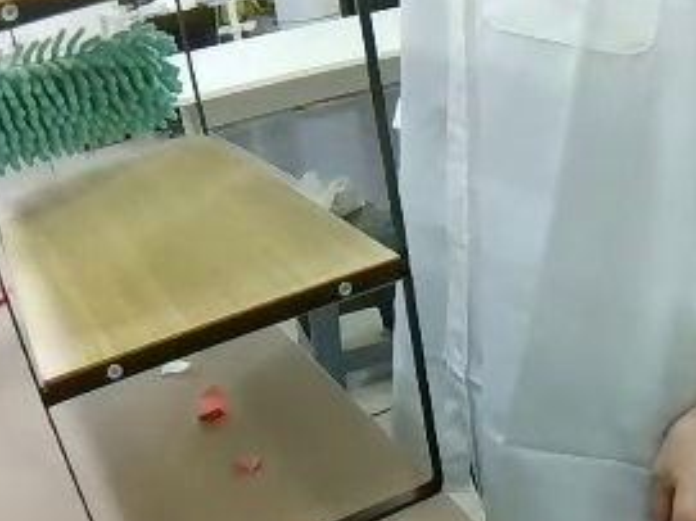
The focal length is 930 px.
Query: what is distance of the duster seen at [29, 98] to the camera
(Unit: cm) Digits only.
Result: 75
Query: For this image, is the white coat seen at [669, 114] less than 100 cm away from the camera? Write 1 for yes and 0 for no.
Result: 1
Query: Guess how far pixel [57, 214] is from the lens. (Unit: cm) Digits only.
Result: 70
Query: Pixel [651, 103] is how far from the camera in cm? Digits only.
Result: 53
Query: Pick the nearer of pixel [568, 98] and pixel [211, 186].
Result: pixel [568, 98]
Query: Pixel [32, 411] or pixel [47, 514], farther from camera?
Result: pixel [32, 411]
